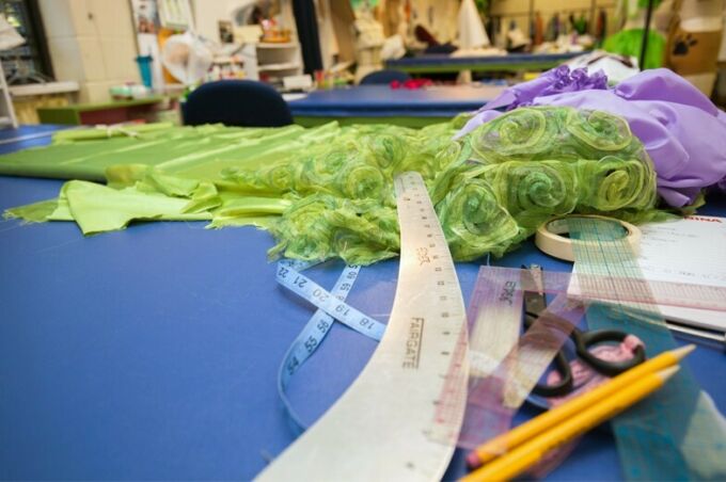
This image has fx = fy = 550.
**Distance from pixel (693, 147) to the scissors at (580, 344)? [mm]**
402 millimeters.

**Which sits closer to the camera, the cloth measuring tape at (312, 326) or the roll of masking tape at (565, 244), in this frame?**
The cloth measuring tape.

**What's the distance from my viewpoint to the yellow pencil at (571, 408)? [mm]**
349 millimeters.

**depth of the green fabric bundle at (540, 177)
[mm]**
580 millimeters.

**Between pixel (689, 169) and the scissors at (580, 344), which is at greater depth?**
Pixel (689, 169).

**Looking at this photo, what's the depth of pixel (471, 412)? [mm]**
366 millimeters.

